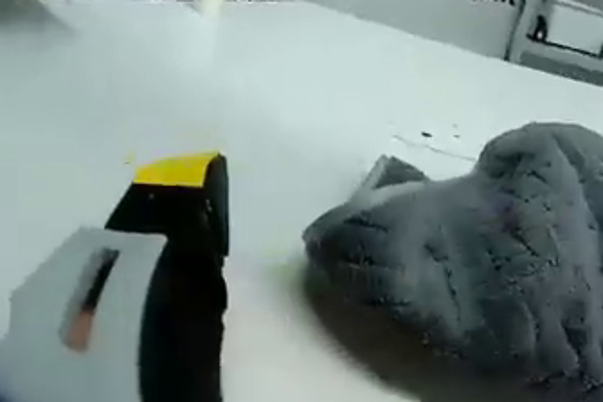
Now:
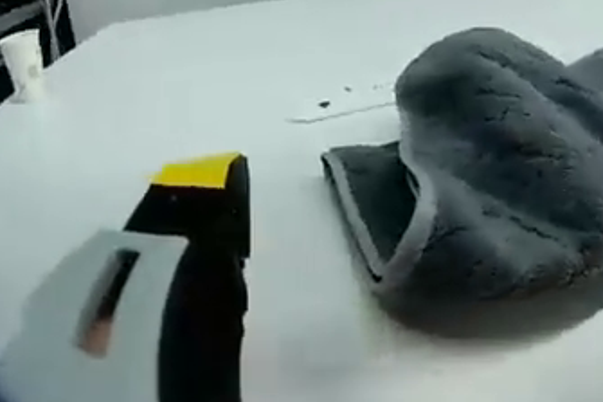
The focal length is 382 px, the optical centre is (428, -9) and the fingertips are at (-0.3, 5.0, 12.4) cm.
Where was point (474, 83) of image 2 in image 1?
[533, 164]
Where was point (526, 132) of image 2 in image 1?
[531, 219]
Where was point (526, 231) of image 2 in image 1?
[446, 287]
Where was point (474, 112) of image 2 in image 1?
[515, 188]
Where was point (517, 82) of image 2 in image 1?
[571, 181]
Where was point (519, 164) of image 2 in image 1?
[502, 241]
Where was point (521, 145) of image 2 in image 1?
[519, 228]
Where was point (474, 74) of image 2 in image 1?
[539, 157]
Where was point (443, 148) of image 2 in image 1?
[462, 202]
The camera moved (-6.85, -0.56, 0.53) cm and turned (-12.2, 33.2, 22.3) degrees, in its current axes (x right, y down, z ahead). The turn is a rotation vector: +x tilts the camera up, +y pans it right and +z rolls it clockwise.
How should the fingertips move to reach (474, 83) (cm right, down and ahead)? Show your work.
Same point in image 1: (533, 164)
Lens distortion: too large to triangulate
Depth by eye ≈ 21.0 cm
Right of the camera ≈ 2.6 cm
Down from the camera ≈ 5.2 cm
Offset = (right, down, depth) - fingertips = (2.6, 5.2, 21.0) - (-0.3, 5.0, 12.4) = (2.9, 0.2, 8.6) cm
Between the fingers? no
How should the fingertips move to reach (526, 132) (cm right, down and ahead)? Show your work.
Same point in image 1: (531, 219)
Lens distortion: too large to triangulate
Depth by eye ≈ 17.8 cm
Right of the camera ≈ 4.9 cm
Down from the camera ≈ 7.1 cm
Offset = (right, down, depth) - fingertips = (4.9, 7.1, 17.8) - (-0.3, 5.0, 12.4) = (5.2, 2.1, 5.4) cm
Between the fingers? no
